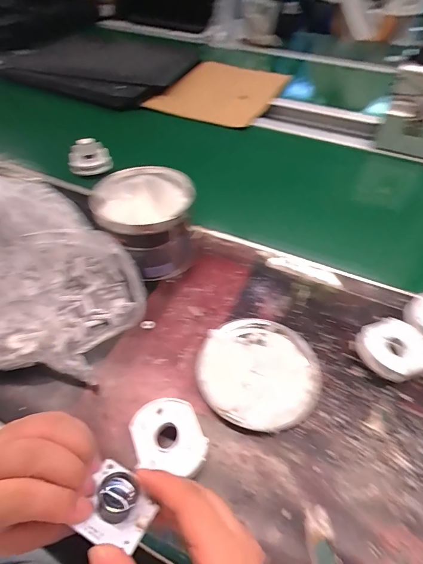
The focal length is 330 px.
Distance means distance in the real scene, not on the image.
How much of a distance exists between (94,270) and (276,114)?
676 mm

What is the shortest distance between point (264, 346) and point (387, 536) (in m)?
0.202

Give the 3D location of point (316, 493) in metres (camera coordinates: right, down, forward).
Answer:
(0.096, 0.192, 0.304)

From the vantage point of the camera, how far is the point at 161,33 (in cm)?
160.2

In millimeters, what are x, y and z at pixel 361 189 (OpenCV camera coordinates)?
(381, -235, 851)

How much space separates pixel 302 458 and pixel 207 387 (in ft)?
0.375

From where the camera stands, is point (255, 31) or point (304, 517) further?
point (255, 31)

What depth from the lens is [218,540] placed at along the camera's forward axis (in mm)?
177

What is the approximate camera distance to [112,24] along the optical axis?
1.536 meters

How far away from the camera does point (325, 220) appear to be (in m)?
0.958

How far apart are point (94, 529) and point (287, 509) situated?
0.187m

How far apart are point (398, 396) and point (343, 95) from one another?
1.479m

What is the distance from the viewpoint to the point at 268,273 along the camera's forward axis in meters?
0.482

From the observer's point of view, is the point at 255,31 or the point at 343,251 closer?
the point at 343,251

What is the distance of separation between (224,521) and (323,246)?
932 millimetres

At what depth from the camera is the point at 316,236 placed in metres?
1.005

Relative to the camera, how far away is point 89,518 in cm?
18.6

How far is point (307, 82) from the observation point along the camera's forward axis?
142.2 cm

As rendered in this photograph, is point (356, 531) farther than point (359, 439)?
No

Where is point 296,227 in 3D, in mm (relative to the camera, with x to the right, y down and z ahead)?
(255, -162, 1002)

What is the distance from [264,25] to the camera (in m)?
1.131

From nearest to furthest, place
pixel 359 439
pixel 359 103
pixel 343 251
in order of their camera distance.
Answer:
pixel 359 439 → pixel 343 251 → pixel 359 103

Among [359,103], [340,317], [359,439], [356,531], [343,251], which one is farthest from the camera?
[359,103]
